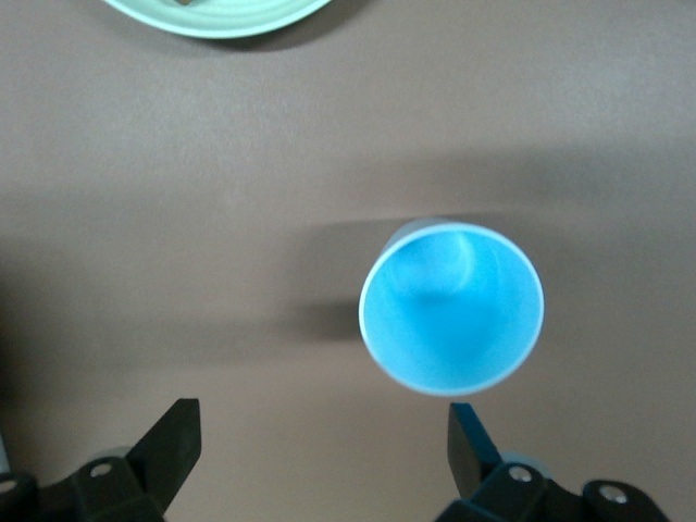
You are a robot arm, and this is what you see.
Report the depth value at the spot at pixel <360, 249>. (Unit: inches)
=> 10.1 in
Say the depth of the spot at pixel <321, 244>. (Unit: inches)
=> 10.1 in
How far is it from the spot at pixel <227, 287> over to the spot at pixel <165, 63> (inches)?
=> 5.2 in
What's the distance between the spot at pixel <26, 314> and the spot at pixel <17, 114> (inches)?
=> 5.0 in
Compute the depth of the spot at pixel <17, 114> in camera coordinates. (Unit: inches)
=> 9.6 in
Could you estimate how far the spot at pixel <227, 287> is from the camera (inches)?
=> 10.5 in
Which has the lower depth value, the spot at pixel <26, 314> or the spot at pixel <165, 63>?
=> the spot at pixel <165, 63>
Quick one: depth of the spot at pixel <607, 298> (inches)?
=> 10.2 in
